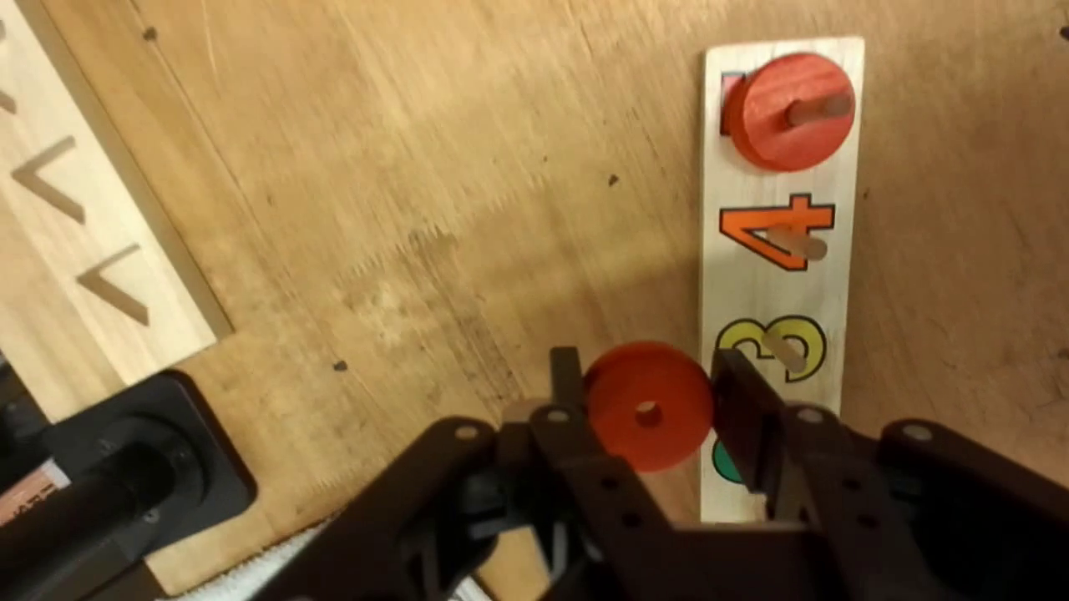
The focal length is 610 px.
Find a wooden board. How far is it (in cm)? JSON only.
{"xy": [773, 295], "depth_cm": 23.4}
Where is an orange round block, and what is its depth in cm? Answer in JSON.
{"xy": [647, 382], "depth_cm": 16.3}
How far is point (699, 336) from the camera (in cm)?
25.1
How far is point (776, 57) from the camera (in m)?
0.206
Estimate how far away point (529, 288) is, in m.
0.254
